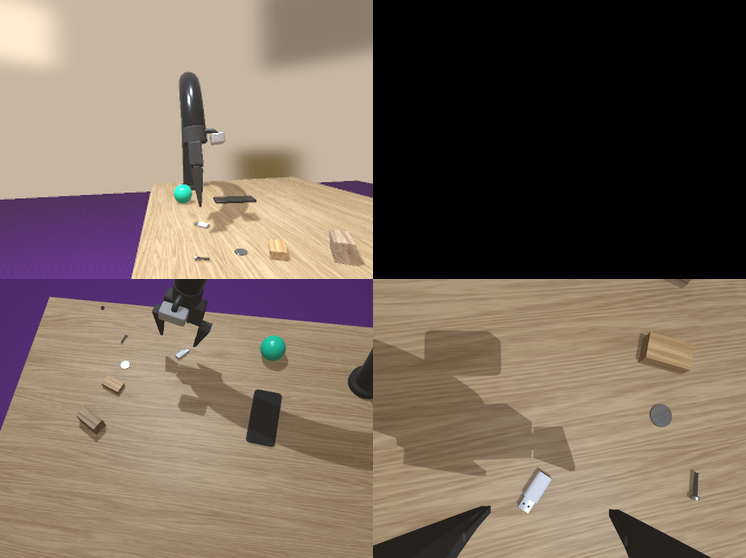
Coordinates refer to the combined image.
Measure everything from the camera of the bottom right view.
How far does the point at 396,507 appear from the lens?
0.612 ft

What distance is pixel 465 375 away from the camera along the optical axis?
20.7 cm

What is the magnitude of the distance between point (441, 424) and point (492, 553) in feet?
0.432

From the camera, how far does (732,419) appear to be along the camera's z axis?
242mm

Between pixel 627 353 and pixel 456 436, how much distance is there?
20.2 centimetres

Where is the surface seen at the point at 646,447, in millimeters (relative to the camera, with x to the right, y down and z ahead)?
(95, 31, 224)

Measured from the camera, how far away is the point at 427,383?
20.2 cm

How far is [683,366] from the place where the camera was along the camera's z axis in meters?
0.223

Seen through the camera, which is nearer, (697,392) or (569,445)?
(569,445)

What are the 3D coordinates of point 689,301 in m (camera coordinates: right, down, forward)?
(0.160, -0.143, 0.252)

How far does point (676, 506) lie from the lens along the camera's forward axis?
0.727 ft

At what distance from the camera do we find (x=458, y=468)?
0.646 feet

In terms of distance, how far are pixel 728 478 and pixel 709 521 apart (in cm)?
5.3

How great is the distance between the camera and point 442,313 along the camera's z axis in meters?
0.211

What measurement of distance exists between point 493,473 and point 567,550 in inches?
4.14

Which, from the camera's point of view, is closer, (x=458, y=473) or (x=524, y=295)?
(x=458, y=473)
